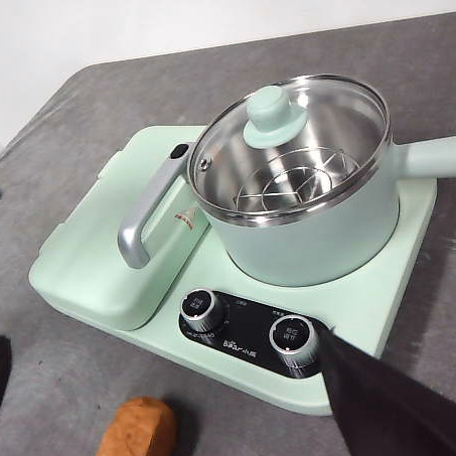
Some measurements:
**Question:** Roughly how long would you say the lid @ (x=294, y=148) is? Roughly is fine. Say it as you would aloud.
**Answer:** one hundred fifty-four millimetres

